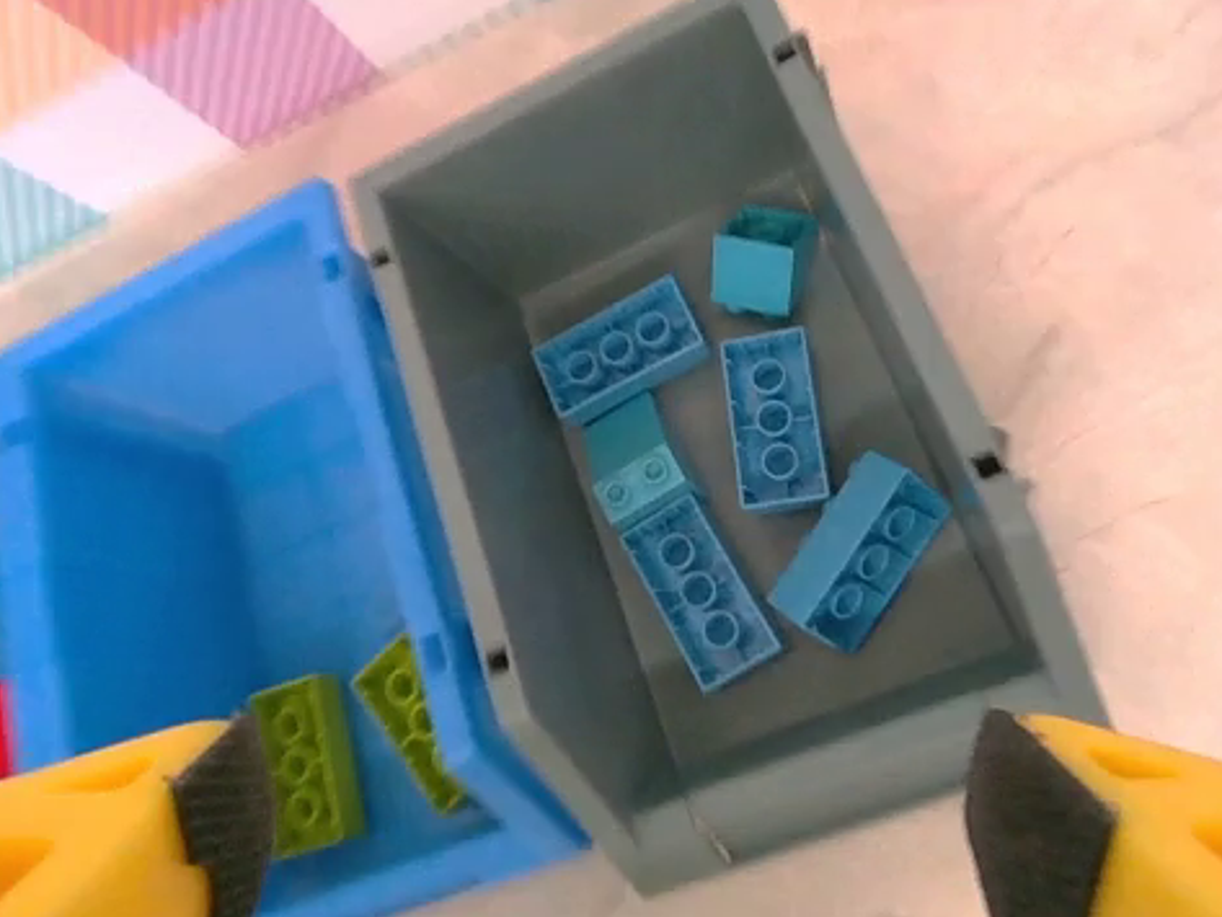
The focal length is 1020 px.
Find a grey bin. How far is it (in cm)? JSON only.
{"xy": [559, 202], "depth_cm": 38.2}
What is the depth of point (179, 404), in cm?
44.1
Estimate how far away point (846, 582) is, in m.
0.343
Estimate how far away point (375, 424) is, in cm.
32.2
